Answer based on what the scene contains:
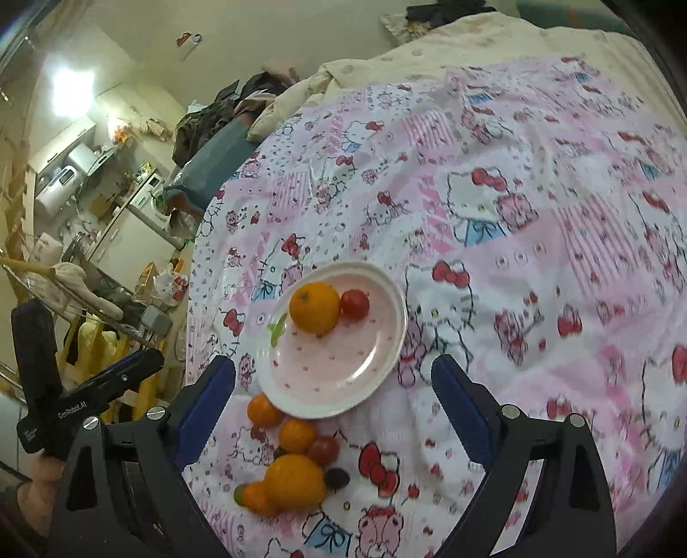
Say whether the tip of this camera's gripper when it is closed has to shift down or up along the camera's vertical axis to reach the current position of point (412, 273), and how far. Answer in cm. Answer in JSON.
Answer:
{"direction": "up", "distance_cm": 5.1}

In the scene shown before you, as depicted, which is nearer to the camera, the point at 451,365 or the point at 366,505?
the point at 451,365

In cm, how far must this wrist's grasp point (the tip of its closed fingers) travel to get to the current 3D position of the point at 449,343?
14.4

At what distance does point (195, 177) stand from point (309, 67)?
106.0cm

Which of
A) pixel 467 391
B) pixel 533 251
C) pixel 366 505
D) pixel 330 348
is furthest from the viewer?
pixel 330 348

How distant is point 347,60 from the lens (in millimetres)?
724

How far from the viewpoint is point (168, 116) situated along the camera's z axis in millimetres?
2310

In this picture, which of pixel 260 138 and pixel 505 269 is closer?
pixel 505 269

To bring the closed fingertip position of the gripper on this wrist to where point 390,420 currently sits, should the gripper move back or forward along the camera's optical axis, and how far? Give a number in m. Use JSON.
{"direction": "forward", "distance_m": 0.088}

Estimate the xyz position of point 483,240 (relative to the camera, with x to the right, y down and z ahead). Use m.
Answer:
(0.168, -0.051, 0.258)

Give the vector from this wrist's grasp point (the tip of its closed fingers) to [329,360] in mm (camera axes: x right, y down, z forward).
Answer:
(-6, 50, 172)

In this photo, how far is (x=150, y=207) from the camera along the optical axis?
2.18 m

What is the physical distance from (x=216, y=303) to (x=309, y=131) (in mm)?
503

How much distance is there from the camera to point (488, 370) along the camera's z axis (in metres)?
0.20

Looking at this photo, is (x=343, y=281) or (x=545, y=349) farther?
(x=343, y=281)

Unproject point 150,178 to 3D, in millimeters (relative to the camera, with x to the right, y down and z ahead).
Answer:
(-2000, -1175, 2224)

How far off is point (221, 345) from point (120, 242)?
2.39 metres

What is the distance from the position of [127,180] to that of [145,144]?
466 mm

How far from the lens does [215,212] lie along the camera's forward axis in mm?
539

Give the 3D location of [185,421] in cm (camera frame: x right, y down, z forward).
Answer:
(-4.5, 4.2, 6.5)

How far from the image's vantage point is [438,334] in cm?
23.5

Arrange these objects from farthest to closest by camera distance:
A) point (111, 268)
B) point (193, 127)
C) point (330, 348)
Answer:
1. point (111, 268)
2. point (193, 127)
3. point (330, 348)

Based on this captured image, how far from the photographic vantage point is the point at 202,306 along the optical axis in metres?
0.51

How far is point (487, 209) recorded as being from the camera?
0.899 ft

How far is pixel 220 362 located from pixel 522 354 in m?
0.24

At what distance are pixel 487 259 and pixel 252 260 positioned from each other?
390 mm

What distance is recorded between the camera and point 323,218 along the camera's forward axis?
0.43 meters
